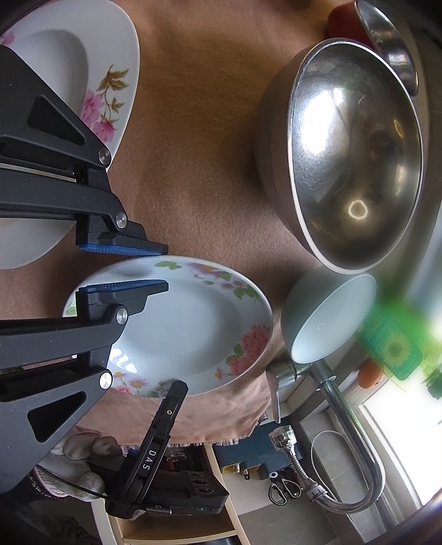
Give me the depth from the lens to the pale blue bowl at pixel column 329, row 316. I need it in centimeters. 19.6
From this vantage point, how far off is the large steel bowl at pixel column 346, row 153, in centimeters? 11.2
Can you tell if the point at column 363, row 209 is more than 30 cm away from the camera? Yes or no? No
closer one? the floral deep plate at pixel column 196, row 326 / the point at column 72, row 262 point at column 72, row 262
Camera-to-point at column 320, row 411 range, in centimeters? 46.0
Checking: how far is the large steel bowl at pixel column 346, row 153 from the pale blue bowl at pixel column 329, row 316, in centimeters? 16.1
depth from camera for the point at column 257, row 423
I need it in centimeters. 39.6
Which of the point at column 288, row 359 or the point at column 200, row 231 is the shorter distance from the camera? point at column 200, row 231
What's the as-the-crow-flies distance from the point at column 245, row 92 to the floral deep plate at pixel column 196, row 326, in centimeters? 18.8
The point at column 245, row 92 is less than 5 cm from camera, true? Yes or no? No
